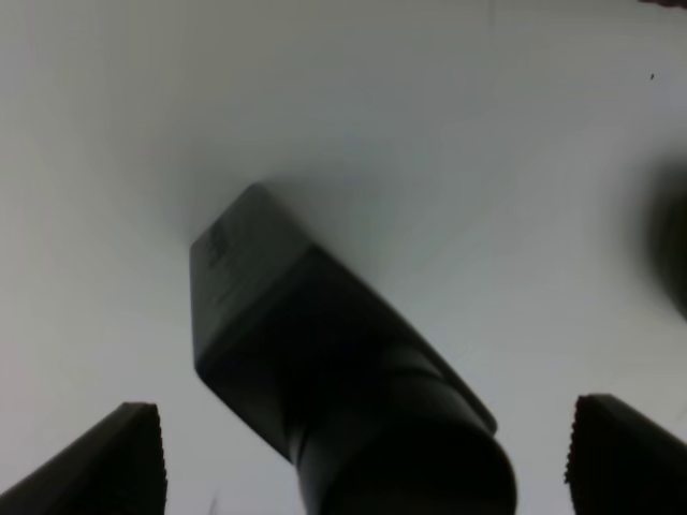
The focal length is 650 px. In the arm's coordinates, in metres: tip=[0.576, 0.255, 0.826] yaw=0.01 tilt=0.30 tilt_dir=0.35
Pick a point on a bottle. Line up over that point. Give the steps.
Bottle: at (321, 365)
Going straight down, the gripper lands at: (367, 420)
Error right in the image ≈ -0.007 m
Error up in the image ≈ 0.009 m
Image right, in the arm's axes = (cos(yaw), sin(yaw)) = (cos(0.01), sin(0.01)) = (1.000, 0.010)
Image up, in the arm's axes = (-sin(yaw), cos(yaw)) = (-0.010, 1.000)
Move = error right * image right + error up * image up = -0.007 * (1.000, 0.010) + 0.009 * (-0.010, 1.000) = (-0.007, 0.009) m
New position = tip + move = (0.576, 0.255) + (-0.007, 0.009) = (0.569, 0.264) m
Length of the move = sqrt((-0.007)^2 + 0.009^2) = 0.011 m
Lined up already (within 0.02 m)? 0.011 < 0.02, so yes
